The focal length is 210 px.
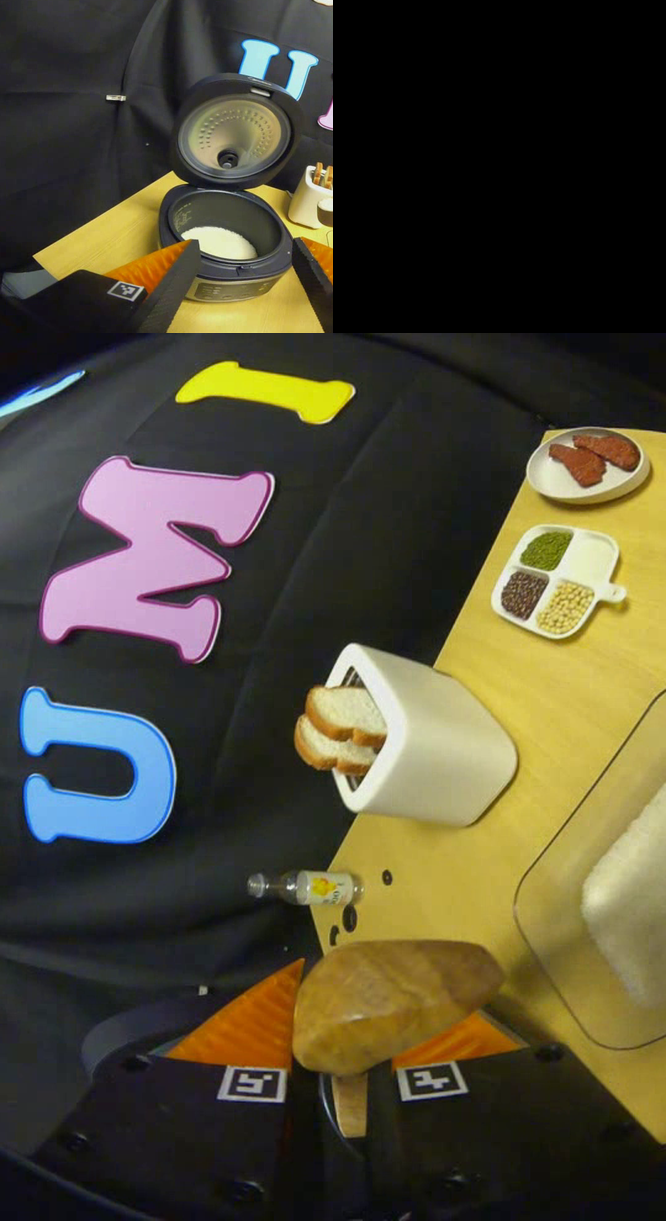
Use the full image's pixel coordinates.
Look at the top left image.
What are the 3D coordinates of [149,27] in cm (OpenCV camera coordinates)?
(-15.7, -73.7, 82.3)

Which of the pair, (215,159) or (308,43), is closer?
(215,159)

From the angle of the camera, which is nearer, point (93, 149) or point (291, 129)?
point (291, 129)

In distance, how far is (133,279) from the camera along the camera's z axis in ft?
0.33

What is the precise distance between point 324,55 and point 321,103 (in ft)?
0.81

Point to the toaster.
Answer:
(311, 204)

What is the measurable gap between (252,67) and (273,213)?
27.39 inches

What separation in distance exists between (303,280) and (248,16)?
1.02 m

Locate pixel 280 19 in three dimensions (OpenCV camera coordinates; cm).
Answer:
(41.2, -71.5, 58.6)

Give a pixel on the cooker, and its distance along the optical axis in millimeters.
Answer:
(226, 234), 440 millimeters

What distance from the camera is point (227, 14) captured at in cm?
68.6

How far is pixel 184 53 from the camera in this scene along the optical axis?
812 millimetres

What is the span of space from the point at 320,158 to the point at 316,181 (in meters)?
0.28

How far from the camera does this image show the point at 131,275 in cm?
10.4

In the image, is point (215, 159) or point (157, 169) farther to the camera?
point (157, 169)

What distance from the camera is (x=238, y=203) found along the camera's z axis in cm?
41.8

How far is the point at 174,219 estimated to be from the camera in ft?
1.28

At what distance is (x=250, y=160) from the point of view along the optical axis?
394mm

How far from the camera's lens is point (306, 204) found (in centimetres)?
51.6
